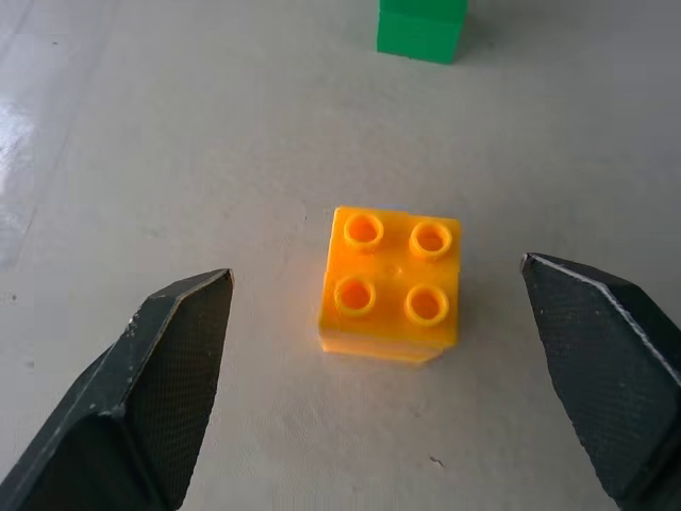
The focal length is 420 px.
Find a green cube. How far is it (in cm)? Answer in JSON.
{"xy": [422, 26], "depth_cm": 15.7}
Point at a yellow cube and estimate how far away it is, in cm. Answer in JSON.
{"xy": [393, 295], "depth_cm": 9.8}
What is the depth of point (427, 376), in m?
0.124
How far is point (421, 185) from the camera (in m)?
0.149
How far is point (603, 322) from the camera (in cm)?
7.1
